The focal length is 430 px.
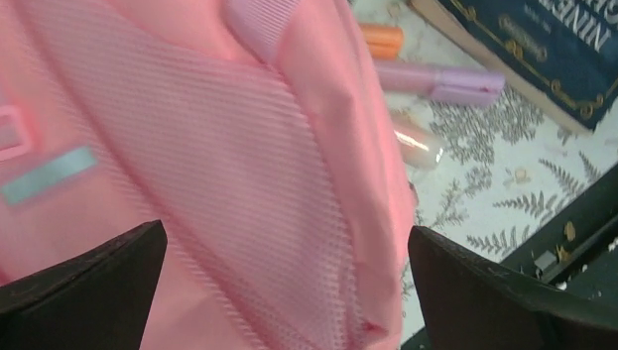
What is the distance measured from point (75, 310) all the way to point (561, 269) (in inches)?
12.39

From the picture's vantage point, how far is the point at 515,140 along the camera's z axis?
0.295 meters

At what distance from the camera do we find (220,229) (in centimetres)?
19.6

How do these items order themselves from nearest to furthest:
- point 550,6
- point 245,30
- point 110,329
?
point 110,329
point 245,30
point 550,6

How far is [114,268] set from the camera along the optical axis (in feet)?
0.349

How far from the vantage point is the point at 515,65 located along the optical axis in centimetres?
27.4

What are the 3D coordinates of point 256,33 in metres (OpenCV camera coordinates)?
(-0.021, -0.055, 0.166)

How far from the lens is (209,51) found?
0.578 ft

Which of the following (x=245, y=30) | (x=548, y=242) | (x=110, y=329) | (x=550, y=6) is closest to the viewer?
(x=110, y=329)

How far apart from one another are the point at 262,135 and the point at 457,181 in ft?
0.545

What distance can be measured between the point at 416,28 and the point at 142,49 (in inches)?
7.19

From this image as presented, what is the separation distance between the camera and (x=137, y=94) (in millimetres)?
182

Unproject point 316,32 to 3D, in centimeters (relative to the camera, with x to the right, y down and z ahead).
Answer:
(0.3, -5.4, 16.2)

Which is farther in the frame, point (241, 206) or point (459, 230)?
point (459, 230)

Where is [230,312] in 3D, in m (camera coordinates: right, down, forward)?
(-0.036, 0.064, 0.194)

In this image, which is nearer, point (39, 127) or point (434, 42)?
point (39, 127)

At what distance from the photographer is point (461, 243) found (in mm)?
295

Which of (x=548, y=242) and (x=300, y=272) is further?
(x=548, y=242)

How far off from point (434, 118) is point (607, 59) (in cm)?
11.2

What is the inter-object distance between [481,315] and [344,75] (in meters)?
0.100

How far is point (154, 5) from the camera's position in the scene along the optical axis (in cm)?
17.3

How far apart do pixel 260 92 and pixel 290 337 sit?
0.359ft

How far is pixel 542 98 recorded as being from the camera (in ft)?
0.924
